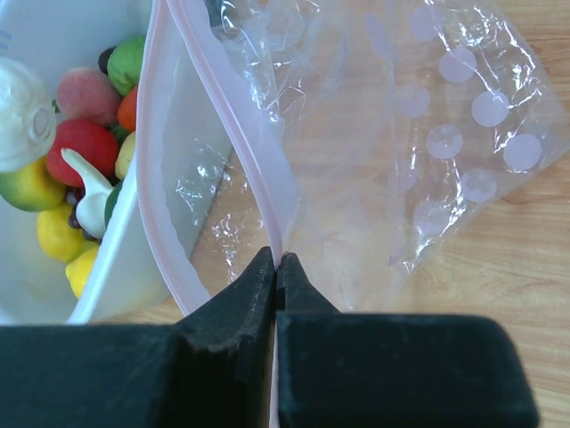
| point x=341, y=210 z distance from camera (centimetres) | 36.3 |
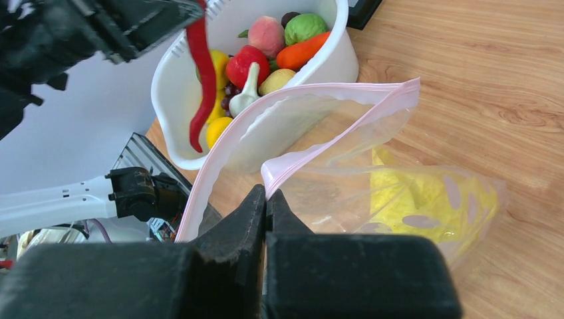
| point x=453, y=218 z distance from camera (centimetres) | 31.6 |
